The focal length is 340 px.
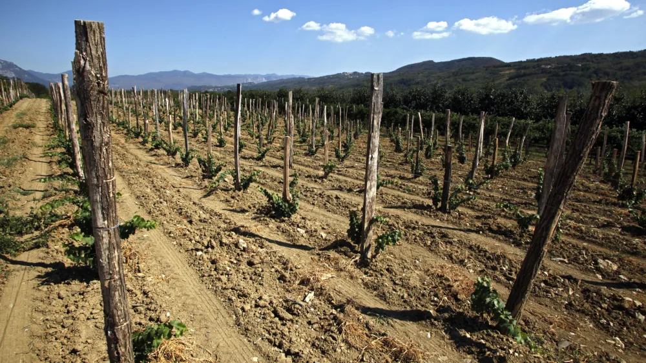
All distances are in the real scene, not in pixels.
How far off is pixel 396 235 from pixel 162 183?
7373 mm

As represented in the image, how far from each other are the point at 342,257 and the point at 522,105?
3551 centimetres

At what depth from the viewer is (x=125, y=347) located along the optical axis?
8.86 feet

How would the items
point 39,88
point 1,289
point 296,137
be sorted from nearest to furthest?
point 1,289, point 296,137, point 39,88

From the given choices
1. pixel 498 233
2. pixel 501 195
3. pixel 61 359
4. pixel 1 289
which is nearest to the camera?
pixel 61 359

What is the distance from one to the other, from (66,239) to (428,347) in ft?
20.2

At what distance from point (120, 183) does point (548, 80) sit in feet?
286

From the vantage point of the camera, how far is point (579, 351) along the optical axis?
4039mm

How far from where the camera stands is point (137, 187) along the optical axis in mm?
9414

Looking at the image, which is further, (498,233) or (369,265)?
(498,233)

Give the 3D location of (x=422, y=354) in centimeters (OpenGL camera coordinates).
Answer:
(113, -197, -380)

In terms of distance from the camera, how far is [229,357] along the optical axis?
12.1 ft

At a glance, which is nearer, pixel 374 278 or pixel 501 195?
pixel 374 278

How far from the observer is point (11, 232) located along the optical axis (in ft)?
18.9

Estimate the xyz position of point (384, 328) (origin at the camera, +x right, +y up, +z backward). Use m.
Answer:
(0.77, -1.84, -4.20)

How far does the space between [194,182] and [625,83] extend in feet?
246

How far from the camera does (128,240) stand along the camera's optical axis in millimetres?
6090

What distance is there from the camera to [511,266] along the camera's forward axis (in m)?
6.00

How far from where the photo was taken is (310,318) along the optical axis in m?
4.33

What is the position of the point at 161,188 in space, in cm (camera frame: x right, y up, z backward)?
(-450, -19, -932)

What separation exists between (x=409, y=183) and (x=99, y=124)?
10.3 m

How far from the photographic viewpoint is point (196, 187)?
9.88m
